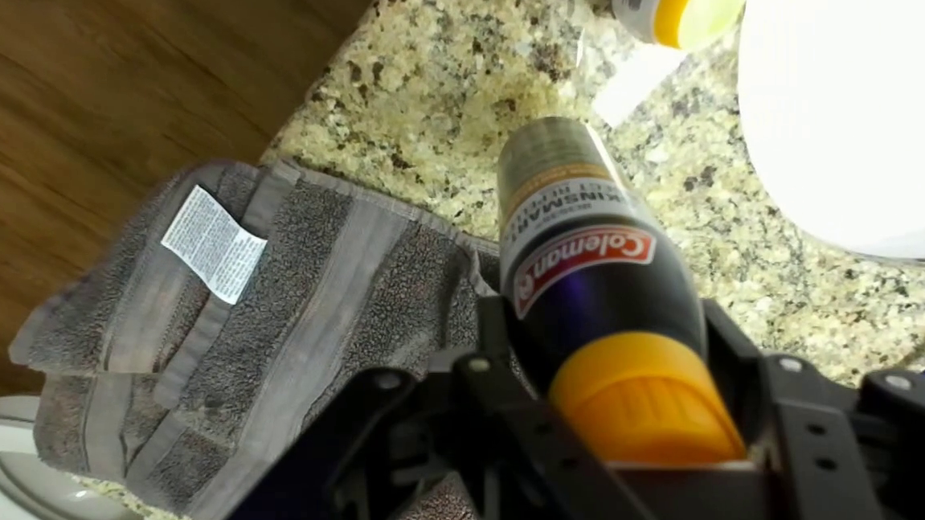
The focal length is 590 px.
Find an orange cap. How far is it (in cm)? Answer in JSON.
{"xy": [634, 394], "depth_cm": 11.1}
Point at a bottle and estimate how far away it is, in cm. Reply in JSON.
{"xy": [609, 337], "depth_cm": 12.4}
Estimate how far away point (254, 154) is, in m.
1.257
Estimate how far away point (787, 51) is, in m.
0.325
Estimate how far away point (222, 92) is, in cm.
119.8
